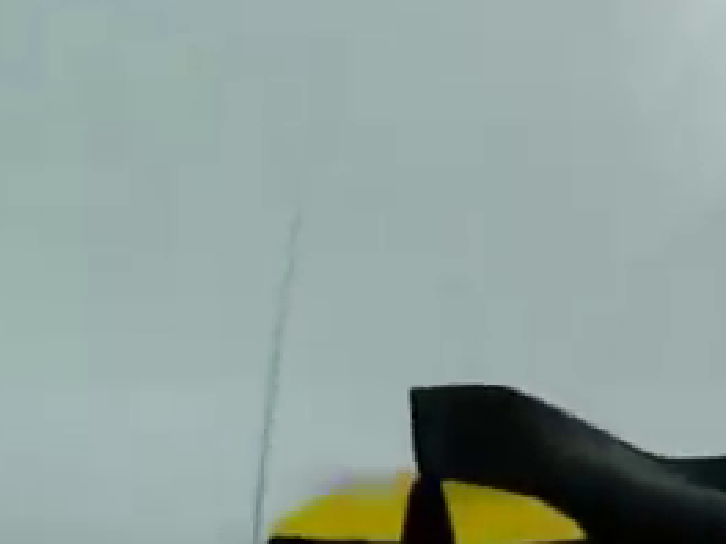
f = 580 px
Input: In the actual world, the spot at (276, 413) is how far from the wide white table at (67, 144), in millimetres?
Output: 132
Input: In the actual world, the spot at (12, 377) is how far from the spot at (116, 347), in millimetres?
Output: 34
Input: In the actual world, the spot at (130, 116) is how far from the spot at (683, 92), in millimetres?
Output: 371
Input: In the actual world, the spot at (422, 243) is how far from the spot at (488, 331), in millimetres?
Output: 41
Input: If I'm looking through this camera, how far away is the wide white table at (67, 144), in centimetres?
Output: 20.0
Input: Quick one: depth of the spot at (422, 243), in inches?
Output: 8.3
